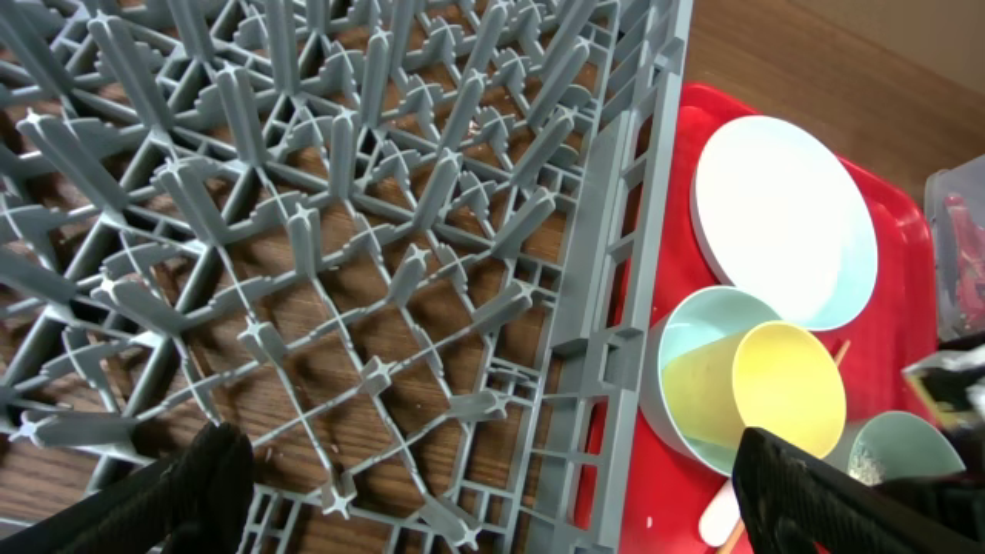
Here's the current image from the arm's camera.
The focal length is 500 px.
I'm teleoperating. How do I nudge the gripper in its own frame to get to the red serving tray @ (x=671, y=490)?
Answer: right 11.7 cm, down 19.6 cm and forward 16.1 cm
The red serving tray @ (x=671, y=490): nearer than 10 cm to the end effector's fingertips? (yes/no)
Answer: no
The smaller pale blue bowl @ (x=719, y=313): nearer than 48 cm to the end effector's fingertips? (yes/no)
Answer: yes
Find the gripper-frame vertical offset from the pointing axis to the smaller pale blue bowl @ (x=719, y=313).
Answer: down 10.1 cm
